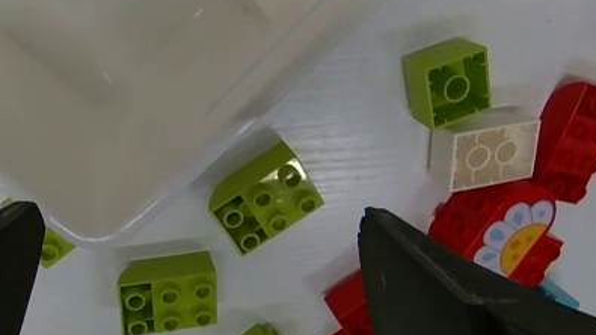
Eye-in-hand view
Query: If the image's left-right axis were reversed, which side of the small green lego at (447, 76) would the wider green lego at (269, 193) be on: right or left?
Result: Right.
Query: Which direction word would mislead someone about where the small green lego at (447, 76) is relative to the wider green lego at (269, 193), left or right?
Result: Left.
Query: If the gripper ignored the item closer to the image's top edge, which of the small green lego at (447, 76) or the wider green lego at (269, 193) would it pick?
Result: The wider green lego.
